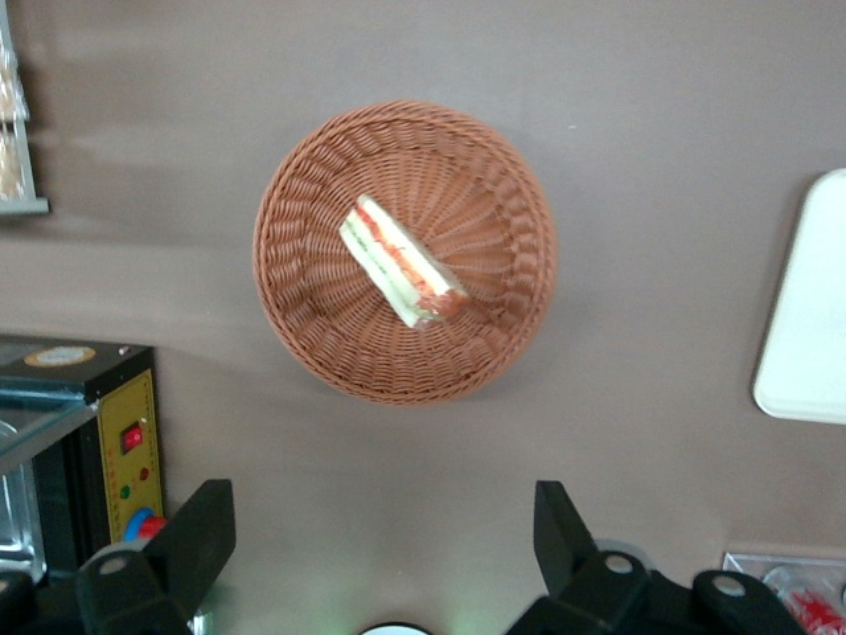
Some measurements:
the cream tray at column 809, row 304 to the round reddish-brown basket at column 304, row 331 dist:
533 mm
the sandwich at column 397, row 262 breadth:
53 mm
width (the round reddish-brown basket at column 304, row 331):
293 mm
Distance (the black appliance at column 79, row 450, the sandwich at column 397, row 262):
345 mm
